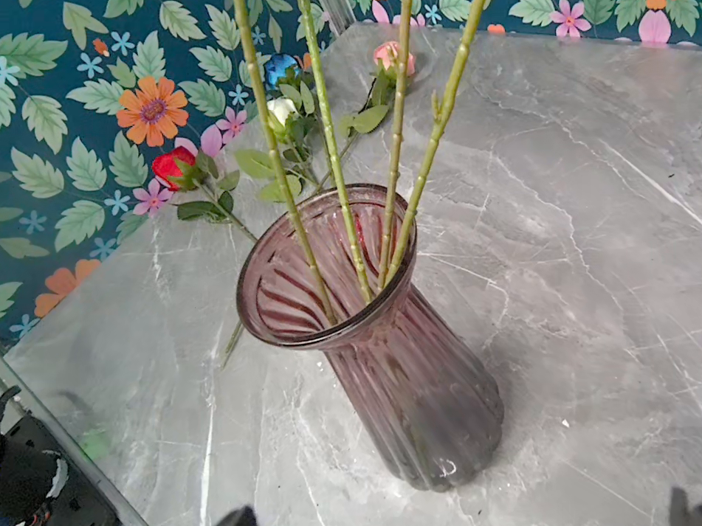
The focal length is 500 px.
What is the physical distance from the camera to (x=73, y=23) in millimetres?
756

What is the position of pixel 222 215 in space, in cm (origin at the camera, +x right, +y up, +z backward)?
(-16.5, 6.2, -73.2)

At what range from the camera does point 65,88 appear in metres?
0.774

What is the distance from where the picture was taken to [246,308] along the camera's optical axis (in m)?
0.262

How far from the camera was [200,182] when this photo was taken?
2.618 ft

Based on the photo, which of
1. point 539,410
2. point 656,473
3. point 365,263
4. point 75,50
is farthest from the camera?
point 75,50

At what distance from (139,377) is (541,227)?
1.516 ft

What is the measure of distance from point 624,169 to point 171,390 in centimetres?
52.4

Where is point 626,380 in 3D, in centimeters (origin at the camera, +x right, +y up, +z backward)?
(21.8, -8.7, -35.7)

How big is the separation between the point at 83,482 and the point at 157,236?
329mm

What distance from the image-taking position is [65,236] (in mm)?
830

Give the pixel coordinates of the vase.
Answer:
[377,341]

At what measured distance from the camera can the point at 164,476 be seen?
50.9 cm

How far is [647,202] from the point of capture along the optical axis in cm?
43.9

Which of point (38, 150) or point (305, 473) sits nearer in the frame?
point (305, 473)

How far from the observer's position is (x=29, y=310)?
0.831 metres

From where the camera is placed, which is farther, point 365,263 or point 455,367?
point 455,367

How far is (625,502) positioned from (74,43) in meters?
0.834
